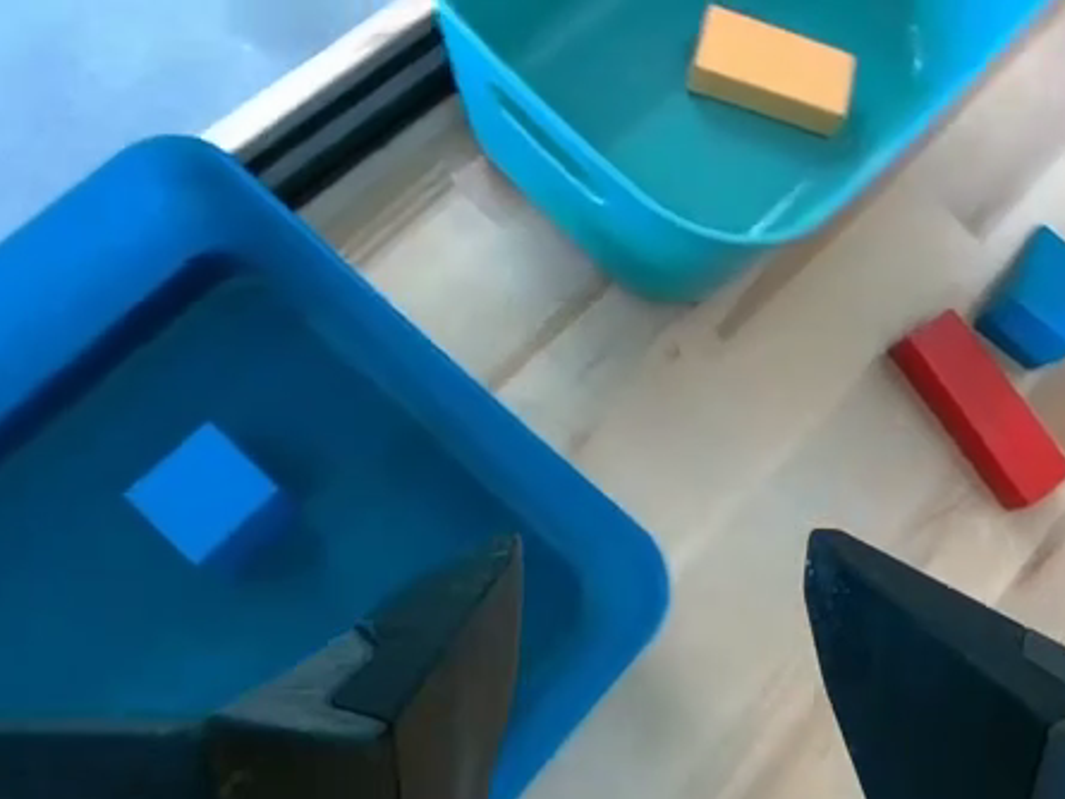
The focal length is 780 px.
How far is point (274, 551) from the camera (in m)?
0.244
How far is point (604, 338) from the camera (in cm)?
27.8
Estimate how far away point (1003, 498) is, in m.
0.281
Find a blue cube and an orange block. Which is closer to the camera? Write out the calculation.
Blue cube: pixel (199, 496), depth ≈ 21.7 cm
Orange block: pixel (779, 65), depth ≈ 29.4 cm
Depths: 21.7 < 29.4
Closer: blue cube
